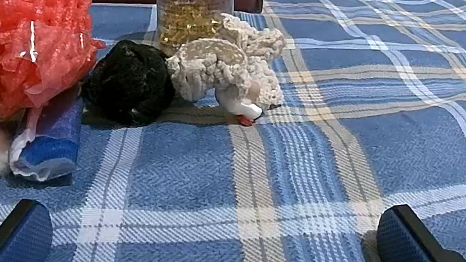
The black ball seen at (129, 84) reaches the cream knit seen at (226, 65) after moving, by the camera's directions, 4 centimeters to the right, 1 centimeter up and 0 centimeters back.
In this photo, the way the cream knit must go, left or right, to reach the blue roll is left.
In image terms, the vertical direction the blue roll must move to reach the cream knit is up.
